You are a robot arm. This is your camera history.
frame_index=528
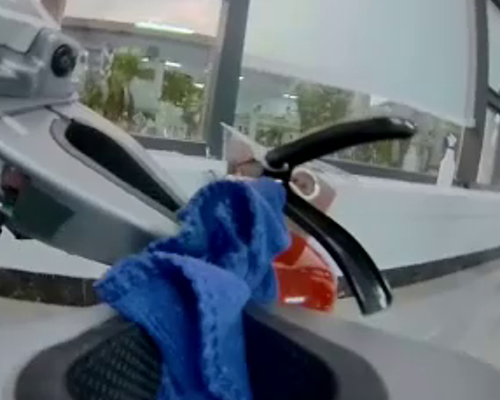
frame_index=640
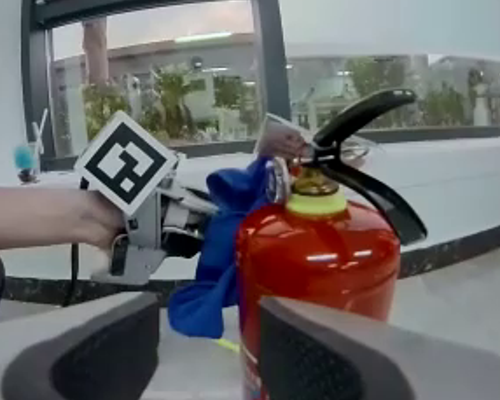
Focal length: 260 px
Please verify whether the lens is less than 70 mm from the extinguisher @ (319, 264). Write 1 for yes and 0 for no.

0

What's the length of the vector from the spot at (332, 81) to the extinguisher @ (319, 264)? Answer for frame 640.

995 mm

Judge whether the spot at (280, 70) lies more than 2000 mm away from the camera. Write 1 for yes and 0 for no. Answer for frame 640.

0

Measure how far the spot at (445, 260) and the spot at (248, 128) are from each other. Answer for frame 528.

1071 mm

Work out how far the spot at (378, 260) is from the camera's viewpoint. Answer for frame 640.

164 mm

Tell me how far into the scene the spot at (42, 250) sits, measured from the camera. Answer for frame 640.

624 mm

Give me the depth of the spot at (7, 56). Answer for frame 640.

605 mm

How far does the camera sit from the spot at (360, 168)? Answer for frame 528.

1163 mm

